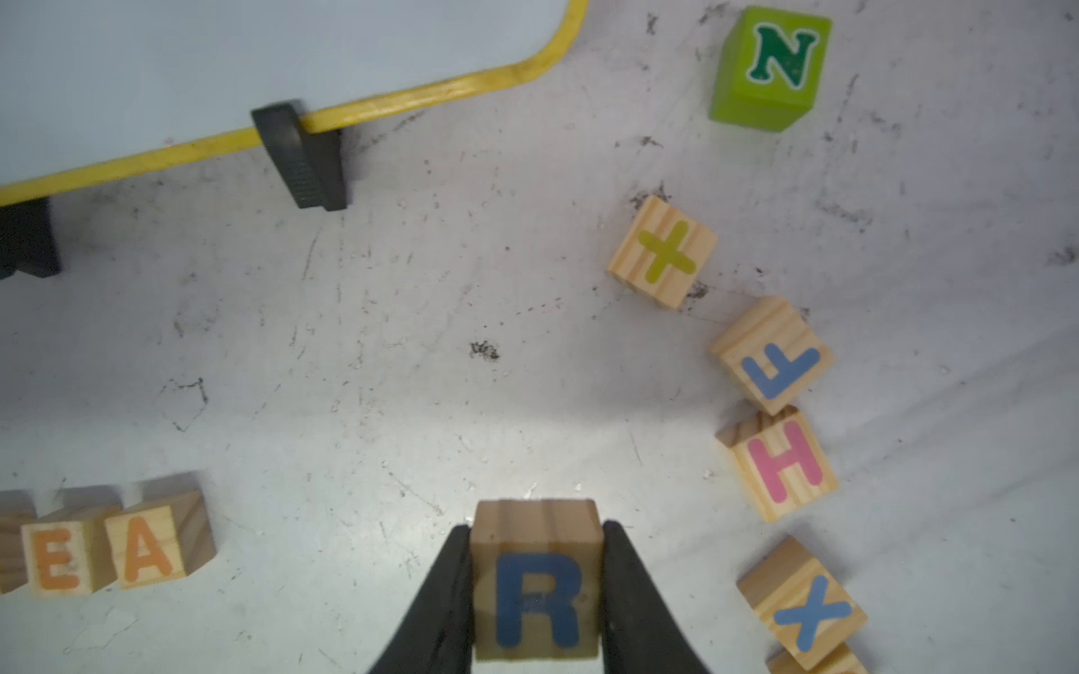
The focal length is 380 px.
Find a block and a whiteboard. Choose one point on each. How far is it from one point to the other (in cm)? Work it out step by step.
Block: pixel (661, 256), depth ~ 13.9 cm
Whiteboard: pixel (125, 78), depth ~ 12.1 cm
Difference across the image ~ 18.5 cm
Depth difference = 13.9 - 12.1 = 1.8 cm
Distance = sqrt(difference across the image**2 + depth difference**2) = sqrt(18.5**2 + 1.8**2) = 18.6 cm
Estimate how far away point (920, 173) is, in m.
0.147
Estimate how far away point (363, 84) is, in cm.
12.4
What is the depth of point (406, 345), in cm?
16.1
